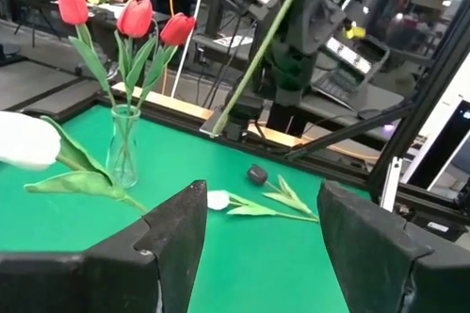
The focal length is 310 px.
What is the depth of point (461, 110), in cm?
164.3
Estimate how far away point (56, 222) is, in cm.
44.8
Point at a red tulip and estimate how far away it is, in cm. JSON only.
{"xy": [72, 0], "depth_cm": 34.7}
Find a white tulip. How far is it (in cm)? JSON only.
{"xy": [218, 198], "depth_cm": 56.4}
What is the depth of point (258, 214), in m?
0.56
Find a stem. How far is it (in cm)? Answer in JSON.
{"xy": [281, 214], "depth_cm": 58.2}
